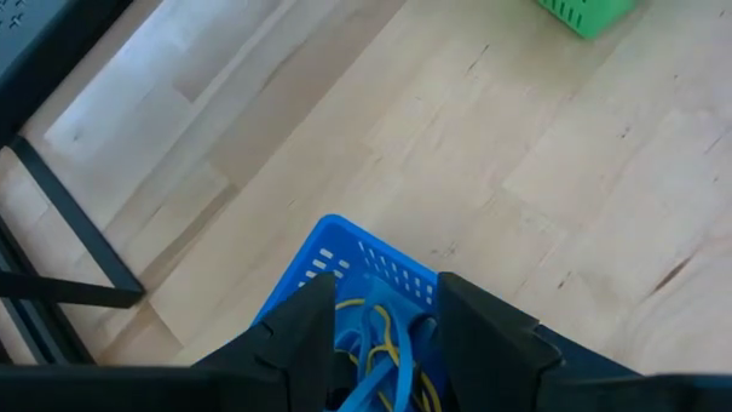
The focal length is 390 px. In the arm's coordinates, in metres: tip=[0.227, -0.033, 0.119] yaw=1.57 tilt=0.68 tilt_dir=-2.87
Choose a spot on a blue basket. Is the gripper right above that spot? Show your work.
Blue basket: at (340, 250)
Where the gripper would land: (414, 317)
Offset right in the image ≈ -0.038 m
Offset up in the image ≈ 0.036 m
Image right, in the arm's axes = (cos(yaw), sin(yaw)) = (cos(1.57), sin(1.57)) = (0.001, 1.000)
Image up, in the arm's axes = (-sin(yaw), cos(yaw)) = (-1.000, 0.001)
Move = offset right * image right + offset up * image up = -0.038 * (0.001, 1.000) + 0.036 * (-1.000, 0.001) = (-0.036, -0.038) m
Goal = tip + move = (0.227, -0.033) + (-0.036, -0.038) = (0.191, -0.071) m
Length of the move = sqrt((-0.036)^2 + (-0.038)^2) = 0.052 m
Lined up (within 0.02 m)? 0.052 >= 0.02, so no
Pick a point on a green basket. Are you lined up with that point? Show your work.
Green basket: at (577, 17)
Where the gripper would land: (414, 317)
Offset right in the image ≈ 0.110 m
Offset up in the image ≈ 0.174 m
Image right, in the arm's axes = (cos(yaw), sin(yaw)) = (cos(1.57), sin(1.57)) = (0.001, 1.000)
Image up, in the arm's axes = (-sin(yaw), cos(yaw)) = (-1.000, 0.001)
Move = offset right * image right + offset up * image up = 0.110 * (0.001, 1.000) + 0.174 * (-1.000, 0.001) = (-0.174, 0.110) m
Goal = tip + move = (0.227, -0.033) + (-0.174, 0.110) = (0.053, 0.077) m
Length of the move = sqrt((-0.174)^2 + 0.110^2) = 0.206 m
Lined up (within 0.02 m)? 0.206 >= 0.02, so no
